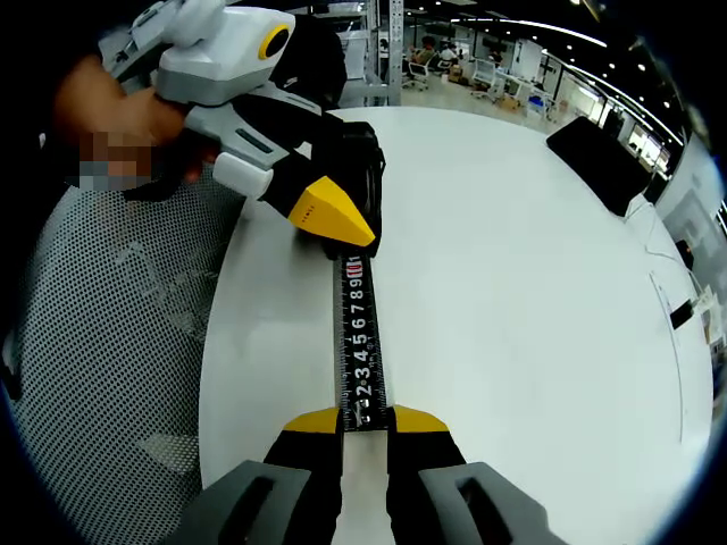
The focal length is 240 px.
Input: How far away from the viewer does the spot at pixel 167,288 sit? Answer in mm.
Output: 148
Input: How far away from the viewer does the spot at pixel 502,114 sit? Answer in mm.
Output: 2190
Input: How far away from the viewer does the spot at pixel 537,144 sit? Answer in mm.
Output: 335
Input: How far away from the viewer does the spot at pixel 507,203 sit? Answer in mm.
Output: 221
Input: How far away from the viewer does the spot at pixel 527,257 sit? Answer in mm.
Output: 185
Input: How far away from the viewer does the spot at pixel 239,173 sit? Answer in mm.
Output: 106
